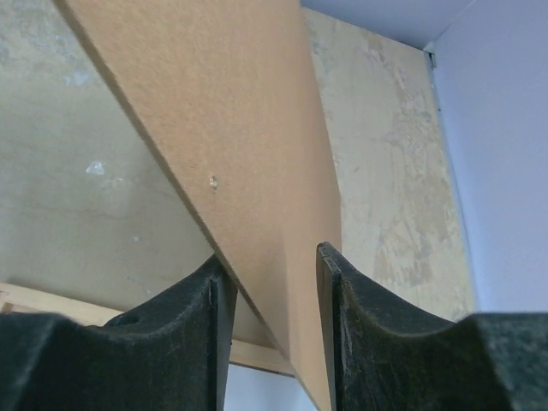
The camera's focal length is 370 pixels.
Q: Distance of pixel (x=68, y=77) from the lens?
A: 0.410 m.
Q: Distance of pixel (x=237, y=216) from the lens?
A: 0.119 m.
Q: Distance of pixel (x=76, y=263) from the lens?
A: 0.352 m.
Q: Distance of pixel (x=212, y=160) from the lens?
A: 0.104 m.
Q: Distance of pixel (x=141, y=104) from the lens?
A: 0.074 m.
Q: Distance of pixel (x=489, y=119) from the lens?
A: 0.597 m.
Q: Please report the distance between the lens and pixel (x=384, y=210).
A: 0.528 m.
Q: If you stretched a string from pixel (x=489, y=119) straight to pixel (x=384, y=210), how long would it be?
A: 0.252 m.
